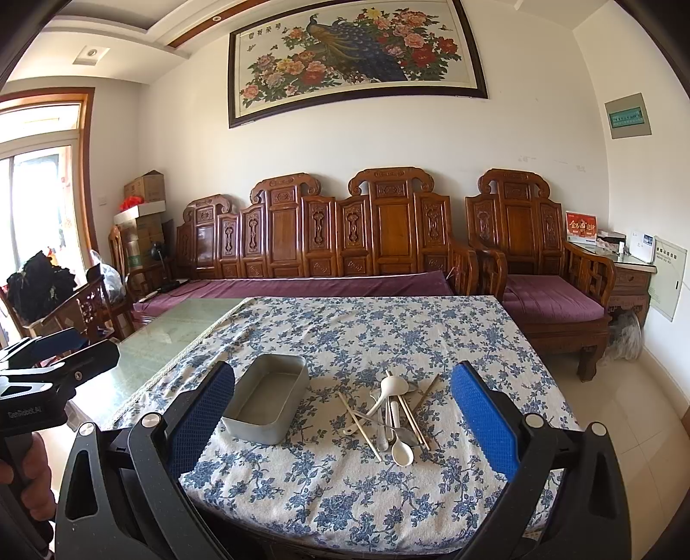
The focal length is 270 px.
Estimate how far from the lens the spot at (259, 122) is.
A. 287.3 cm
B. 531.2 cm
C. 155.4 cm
C
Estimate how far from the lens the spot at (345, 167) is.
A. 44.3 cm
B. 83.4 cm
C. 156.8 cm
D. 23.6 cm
C
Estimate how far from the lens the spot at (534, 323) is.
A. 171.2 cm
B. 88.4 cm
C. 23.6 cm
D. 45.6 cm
B
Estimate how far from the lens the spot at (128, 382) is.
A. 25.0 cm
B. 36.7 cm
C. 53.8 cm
C
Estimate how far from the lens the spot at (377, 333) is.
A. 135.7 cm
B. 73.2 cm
B
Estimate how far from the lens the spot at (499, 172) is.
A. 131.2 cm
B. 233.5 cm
A
